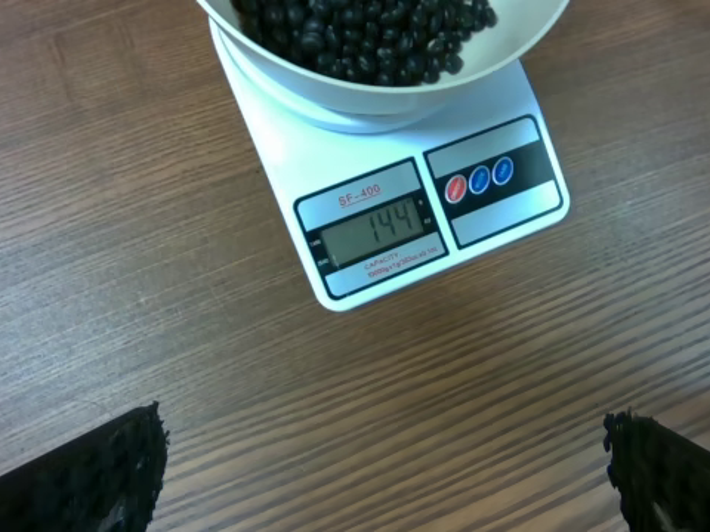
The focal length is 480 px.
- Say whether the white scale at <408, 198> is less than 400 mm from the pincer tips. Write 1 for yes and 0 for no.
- 1
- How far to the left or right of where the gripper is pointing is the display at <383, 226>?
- Around 8 mm left.
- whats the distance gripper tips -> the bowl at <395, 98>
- Around 126 mm, I'd say.
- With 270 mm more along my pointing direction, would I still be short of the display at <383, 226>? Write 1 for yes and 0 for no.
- 0
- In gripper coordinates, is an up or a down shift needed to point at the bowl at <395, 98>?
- Move the gripper up.
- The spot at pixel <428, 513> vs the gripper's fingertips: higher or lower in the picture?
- The spot at pixel <428, 513> is lower in the picture.
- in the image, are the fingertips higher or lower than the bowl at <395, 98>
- The fingertips are lower in the image.
